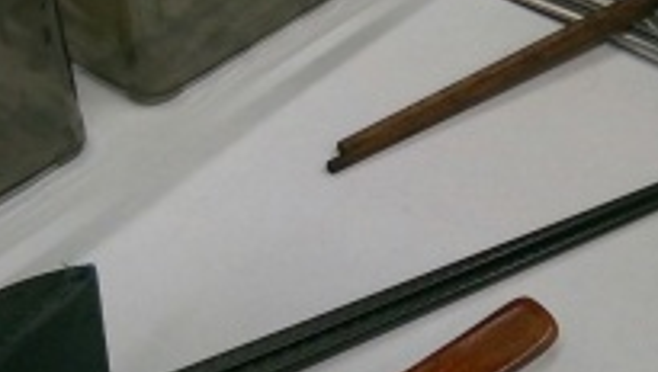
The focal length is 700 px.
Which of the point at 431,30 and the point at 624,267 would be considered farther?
the point at 431,30

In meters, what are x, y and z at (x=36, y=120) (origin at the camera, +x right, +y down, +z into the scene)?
(-0.081, -0.018, 0.204)

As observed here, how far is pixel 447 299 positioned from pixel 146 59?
0.123 m

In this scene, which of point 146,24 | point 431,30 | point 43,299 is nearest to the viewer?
point 43,299

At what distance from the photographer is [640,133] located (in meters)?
0.253

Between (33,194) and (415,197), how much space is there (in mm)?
114

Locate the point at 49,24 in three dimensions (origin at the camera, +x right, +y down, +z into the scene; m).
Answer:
(-0.073, -0.042, 0.194)

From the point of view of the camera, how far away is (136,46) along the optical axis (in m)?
0.230

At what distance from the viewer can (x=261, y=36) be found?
27.3cm

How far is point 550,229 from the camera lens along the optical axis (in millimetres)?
210

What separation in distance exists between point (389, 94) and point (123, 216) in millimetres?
106

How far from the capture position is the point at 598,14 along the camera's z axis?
11.55 inches

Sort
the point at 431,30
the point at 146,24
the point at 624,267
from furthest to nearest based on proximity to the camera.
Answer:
1. the point at 431,30
2. the point at 146,24
3. the point at 624,267

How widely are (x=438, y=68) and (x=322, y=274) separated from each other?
4.47 inches

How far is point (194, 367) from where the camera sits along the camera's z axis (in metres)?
0.169

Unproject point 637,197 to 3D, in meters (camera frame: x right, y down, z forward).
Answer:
(0.102, 0.004, 0.222)

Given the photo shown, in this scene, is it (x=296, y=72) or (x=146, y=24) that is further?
(x=296, y=72)

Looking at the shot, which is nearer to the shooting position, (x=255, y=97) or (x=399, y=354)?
(x=399, y=354)

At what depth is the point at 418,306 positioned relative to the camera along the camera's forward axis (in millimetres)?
187

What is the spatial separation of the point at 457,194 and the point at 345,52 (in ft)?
0.274

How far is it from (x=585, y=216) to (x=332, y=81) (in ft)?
0.341

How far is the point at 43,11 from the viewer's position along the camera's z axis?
191 mm

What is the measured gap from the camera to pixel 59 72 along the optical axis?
20.4cm
